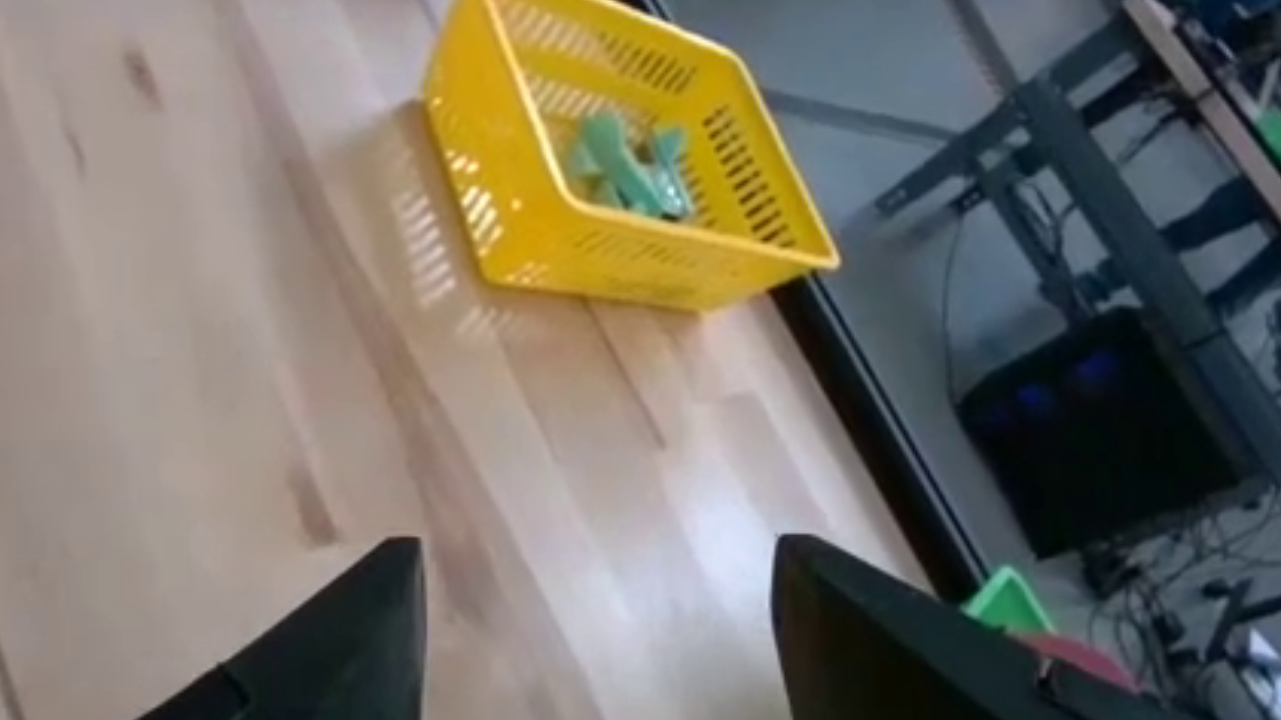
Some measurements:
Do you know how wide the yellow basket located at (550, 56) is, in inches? Approximately 6.8 inches.
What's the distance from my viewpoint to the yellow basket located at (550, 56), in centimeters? Approximately 38.6 centimeters.
